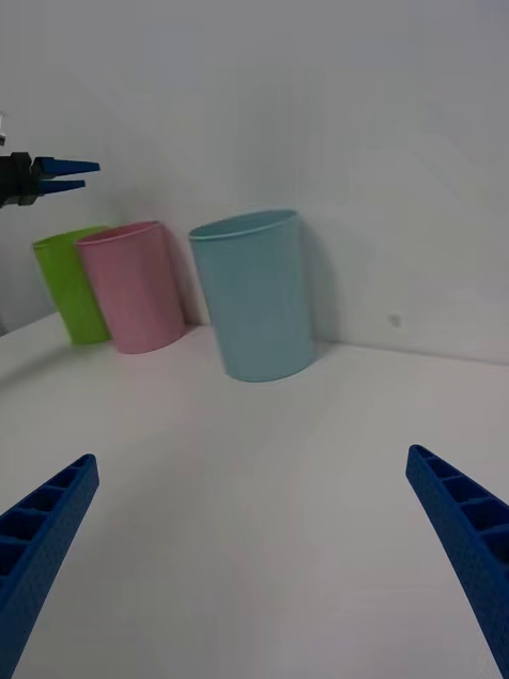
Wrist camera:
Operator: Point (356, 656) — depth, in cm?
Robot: Around 27.4 centimeters.
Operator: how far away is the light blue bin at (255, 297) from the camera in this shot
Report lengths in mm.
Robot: Maybe 535 millimeters.
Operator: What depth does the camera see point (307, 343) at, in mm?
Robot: Roughly 608 millimeters.
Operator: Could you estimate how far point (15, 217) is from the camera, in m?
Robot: 1.104 meters.
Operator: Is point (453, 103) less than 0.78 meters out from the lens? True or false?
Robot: true
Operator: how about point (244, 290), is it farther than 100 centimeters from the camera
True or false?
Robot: false
